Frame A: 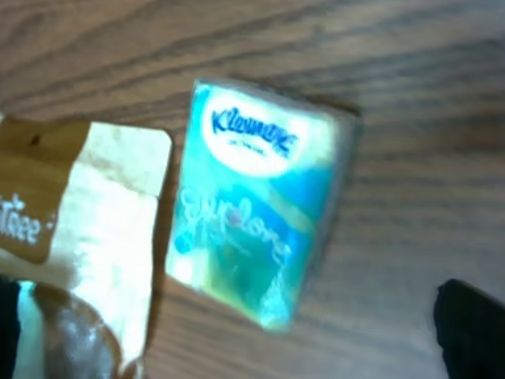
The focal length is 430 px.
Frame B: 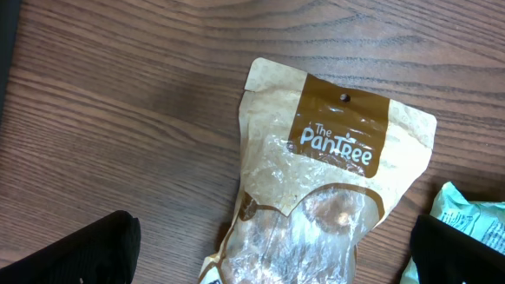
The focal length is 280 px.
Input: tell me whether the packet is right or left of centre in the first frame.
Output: left
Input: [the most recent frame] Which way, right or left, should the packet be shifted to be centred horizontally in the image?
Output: left
